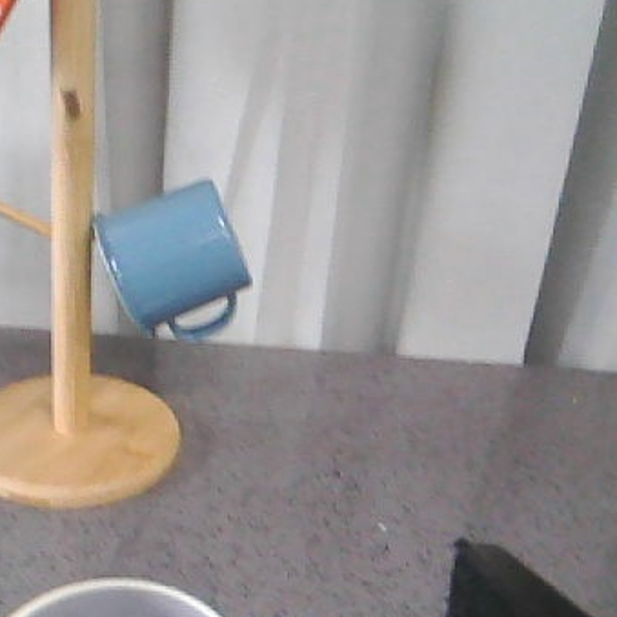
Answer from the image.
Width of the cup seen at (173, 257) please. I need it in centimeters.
6.8
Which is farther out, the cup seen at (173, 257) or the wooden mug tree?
wooden mug tree
